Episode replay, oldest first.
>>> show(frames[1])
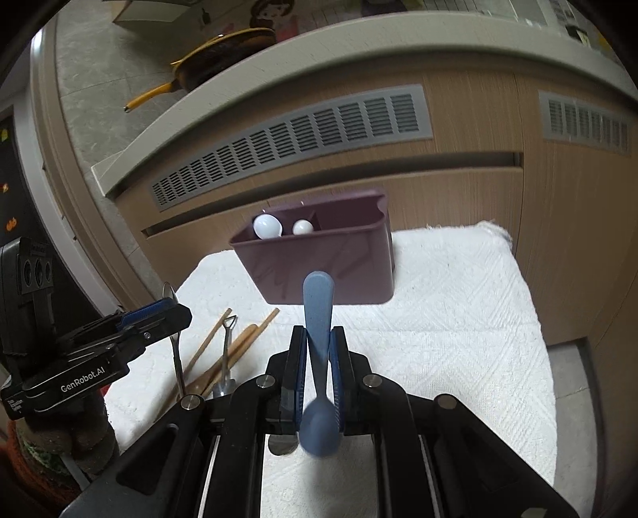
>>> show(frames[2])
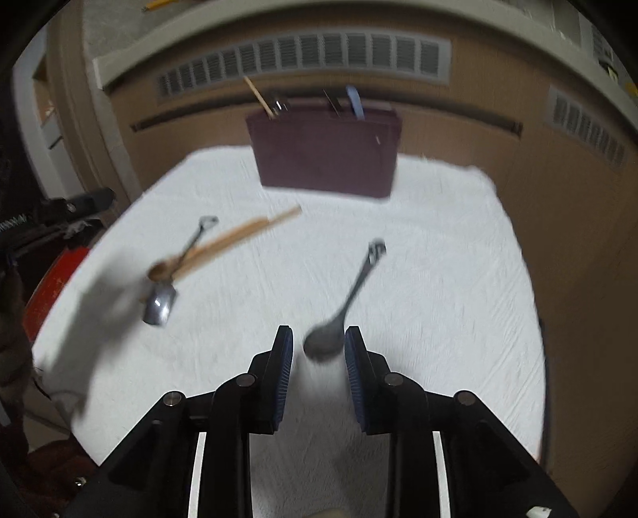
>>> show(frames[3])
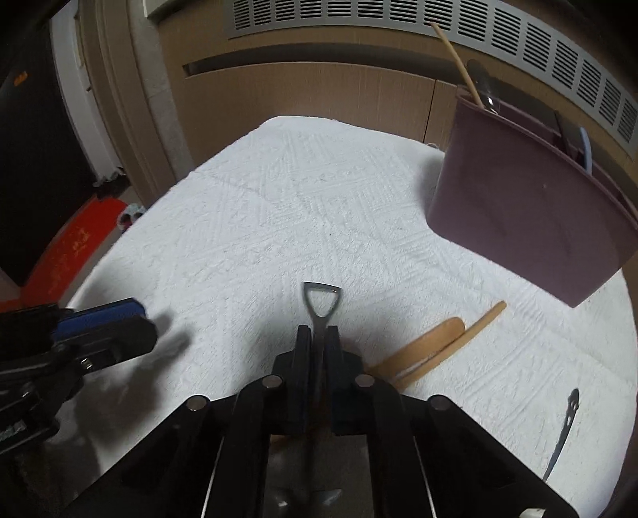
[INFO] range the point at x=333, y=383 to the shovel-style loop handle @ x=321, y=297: 2.7 in
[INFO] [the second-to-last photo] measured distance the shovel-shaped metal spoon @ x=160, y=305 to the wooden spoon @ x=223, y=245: 3.6 in
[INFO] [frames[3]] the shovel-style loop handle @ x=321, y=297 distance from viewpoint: 5.7 in
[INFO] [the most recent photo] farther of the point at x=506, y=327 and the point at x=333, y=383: the point at x=506, y=327
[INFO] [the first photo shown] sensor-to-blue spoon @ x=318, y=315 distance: 4.6 in
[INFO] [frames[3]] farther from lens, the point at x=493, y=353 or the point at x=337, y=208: the point at x=337, y=208
